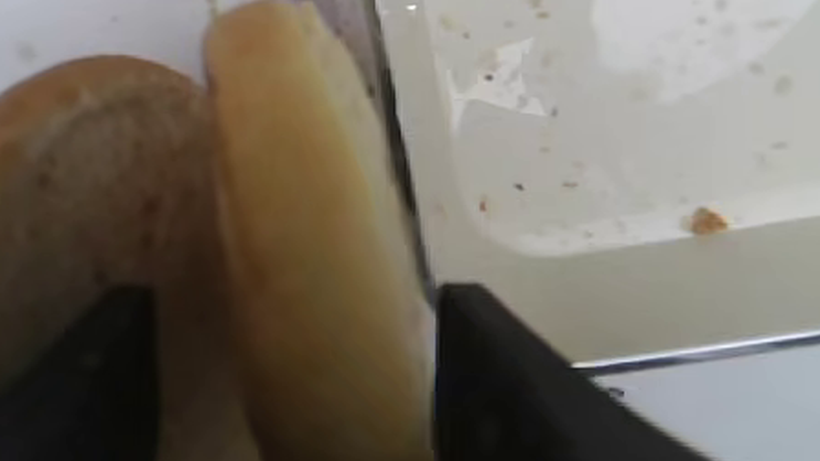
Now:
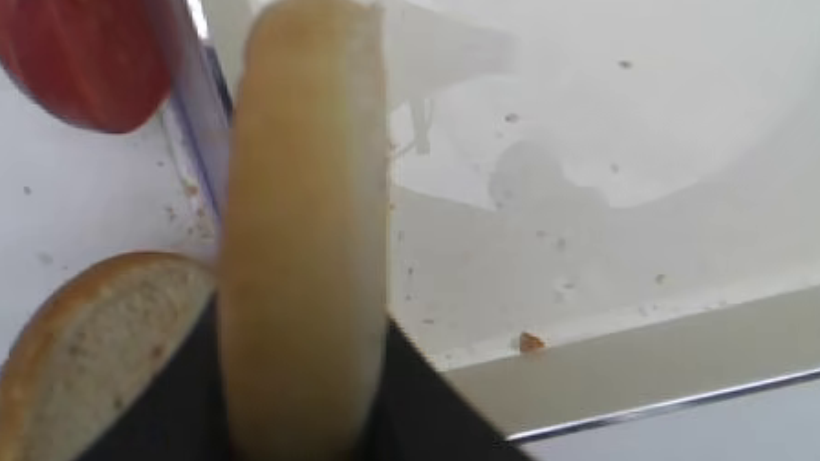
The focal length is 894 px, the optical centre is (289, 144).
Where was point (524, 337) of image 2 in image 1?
[701, 214]
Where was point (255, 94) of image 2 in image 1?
moved
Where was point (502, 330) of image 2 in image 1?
[671, 202]
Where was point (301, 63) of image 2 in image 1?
moved
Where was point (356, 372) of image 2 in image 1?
on the gripper
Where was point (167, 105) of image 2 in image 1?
out of view
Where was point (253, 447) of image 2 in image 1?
on the gripper
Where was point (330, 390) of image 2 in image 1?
on the gripper
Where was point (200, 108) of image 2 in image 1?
out of view
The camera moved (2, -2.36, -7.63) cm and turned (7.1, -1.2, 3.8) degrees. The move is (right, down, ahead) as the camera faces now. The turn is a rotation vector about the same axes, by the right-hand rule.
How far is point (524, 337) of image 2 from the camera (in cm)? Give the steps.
Match in image 1: (701, 214)
Lens distortion: small
Without the rotation = (701, 214) rotated by (-7.1, 1.2, -3.8) degrees = (738, 299)
Disparity in x = 738 − 524 = 214 px
Pixels from centre = 738 − 289 = 449 px
Depth = (focal length × move right − pixels from centre × move ahead) ÷ disparity = (894 × 2 − 449 × (-7.63)) ÷ 214 = (1788 − (-3425.87)) ÷ 214 = 5213.87 ÷ 214 = 24.4 cm
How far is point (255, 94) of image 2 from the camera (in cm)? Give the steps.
Match in image 1: it moved, so can't triangulate
Depth ≈ 8.1 cm
